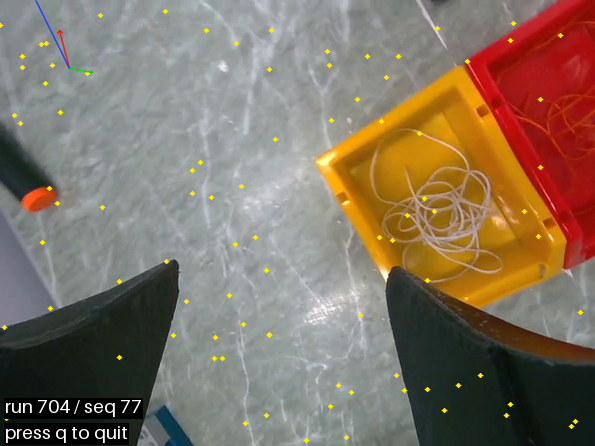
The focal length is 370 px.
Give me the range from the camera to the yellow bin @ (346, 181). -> 28.1 centimeters.
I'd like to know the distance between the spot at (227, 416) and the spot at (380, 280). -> 24.1 centimeters.
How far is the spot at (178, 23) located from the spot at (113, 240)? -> 24.2 centimeters.
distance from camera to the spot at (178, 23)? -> 35.9 centimeters.
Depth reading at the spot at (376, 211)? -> 34.3 centimeters.
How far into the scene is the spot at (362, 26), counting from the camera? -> 32.3 centimeters.
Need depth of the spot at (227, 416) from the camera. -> 41.7 centimeters.
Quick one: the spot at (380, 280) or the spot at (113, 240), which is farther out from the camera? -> The spot at (113, 240).
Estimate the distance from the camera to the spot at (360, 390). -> 37.7 centimeters.
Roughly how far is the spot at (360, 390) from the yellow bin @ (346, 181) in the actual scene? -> 22.9 centimeters.
